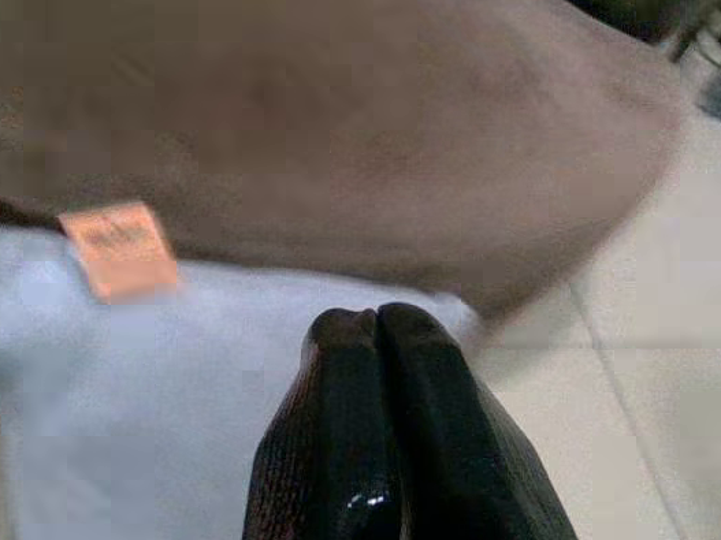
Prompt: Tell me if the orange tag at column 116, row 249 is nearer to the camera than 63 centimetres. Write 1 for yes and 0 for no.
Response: 1

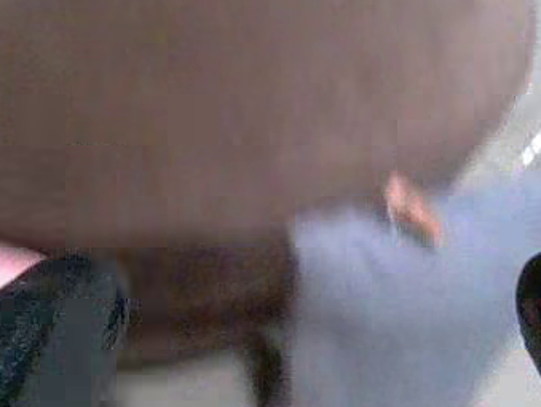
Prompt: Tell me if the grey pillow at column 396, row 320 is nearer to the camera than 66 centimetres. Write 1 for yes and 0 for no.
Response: 1

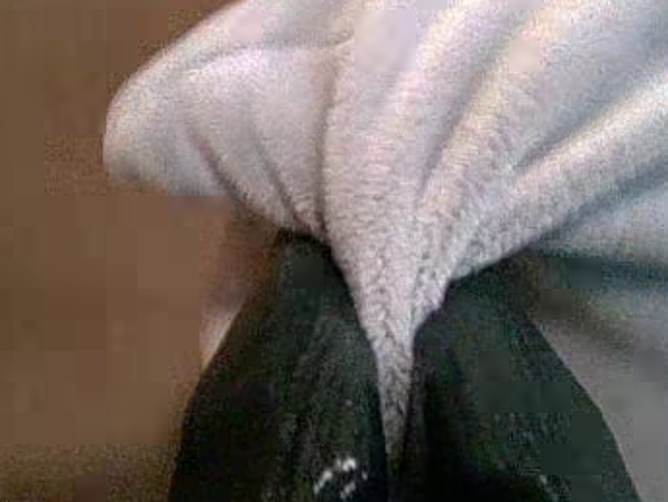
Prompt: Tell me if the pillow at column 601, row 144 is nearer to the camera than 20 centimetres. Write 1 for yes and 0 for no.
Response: 1

